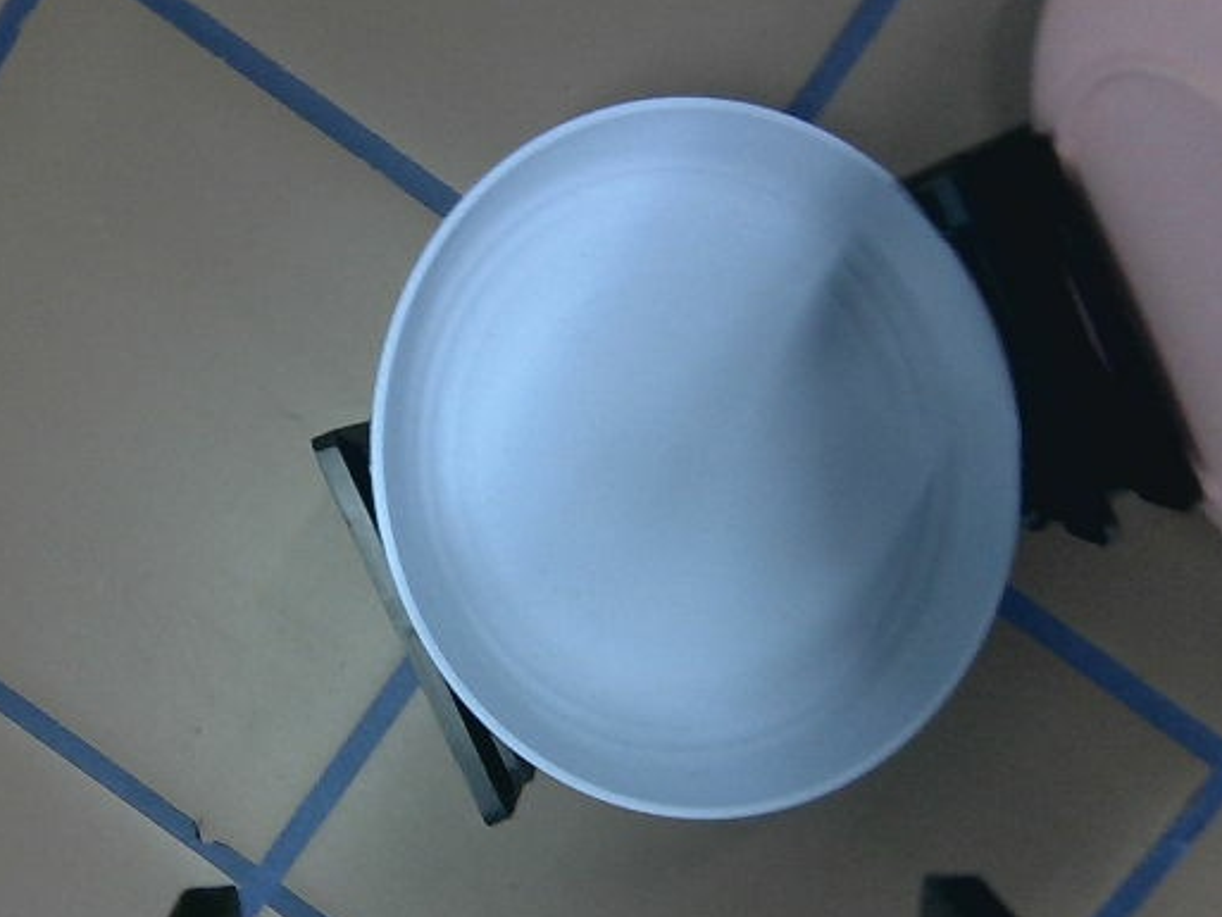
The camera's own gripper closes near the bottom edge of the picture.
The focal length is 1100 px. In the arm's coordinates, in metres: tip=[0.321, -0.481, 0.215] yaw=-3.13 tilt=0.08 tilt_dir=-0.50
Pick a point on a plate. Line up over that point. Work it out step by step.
Plate: pixel (696, 456)
Where the gripper would land: (575, 653)
Error right in the image ≈ 0.039 m
Error up in the image ≈ 0.060 m
Image right, in the arm's axes = (cos(yaw), sin(yaw)) = (cos(-3.13), sin(-3.13)) = (-1.000, -0.012)
Image up, in the arm's axes = (-sin(yaw), cos(yaw)) = (0.012, -1.000)
Move = error right × image right + error up × image up = 0.039 × (-1.000, -0.012) + 0.060 × (0.012, -1.000) = (-0.038, -0.060) m
Goal = tip + move = (0.321, -0.481) + (-0.038, -0.060) = (0.283, -0.541) m
Length of the move = √((-0.038)² + (-0.060)²) = 0.071 m
Lined up already (within 0.02 m)? 0.071 ≥ 0.02, so no
